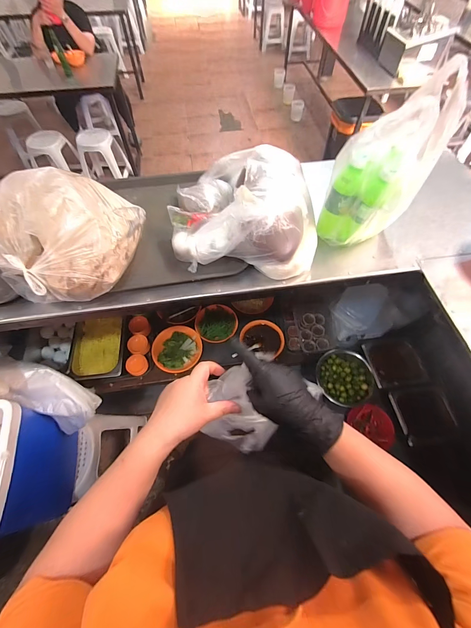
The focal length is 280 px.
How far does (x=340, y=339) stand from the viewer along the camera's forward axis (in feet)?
3.099

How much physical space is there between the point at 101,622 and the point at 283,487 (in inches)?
7.96

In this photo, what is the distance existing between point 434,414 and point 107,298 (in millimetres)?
1020

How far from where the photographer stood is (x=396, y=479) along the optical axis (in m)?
0.328

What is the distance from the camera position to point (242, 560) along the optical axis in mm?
241

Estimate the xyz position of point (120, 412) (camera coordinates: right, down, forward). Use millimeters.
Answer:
(-438, 375, 1050)

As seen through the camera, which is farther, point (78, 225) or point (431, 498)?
point (78, 225)

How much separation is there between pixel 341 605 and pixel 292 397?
0.624 feet

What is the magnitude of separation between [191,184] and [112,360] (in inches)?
25.12

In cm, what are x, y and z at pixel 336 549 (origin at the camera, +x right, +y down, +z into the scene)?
(8.6, 20.0, 23.4)

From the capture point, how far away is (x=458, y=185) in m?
0.733

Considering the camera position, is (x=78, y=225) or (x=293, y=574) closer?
(x=293, y=574)

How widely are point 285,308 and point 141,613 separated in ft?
3.045

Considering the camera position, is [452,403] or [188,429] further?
[452,403]

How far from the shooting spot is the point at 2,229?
0.454 meters

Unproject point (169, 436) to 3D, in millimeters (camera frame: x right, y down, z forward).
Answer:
(-86, 160, 359)

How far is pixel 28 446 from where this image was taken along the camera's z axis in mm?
669

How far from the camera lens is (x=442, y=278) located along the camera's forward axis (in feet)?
1.867

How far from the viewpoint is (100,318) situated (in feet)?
3.398

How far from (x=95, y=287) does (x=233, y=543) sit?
16.81 inches

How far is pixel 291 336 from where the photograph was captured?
0.985 m

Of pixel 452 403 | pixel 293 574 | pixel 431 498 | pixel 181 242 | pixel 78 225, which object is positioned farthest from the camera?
pixel 452 403

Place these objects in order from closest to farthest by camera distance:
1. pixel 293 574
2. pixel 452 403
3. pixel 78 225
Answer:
pixel 293 574 < pixel 78 225 < pixel 452 403
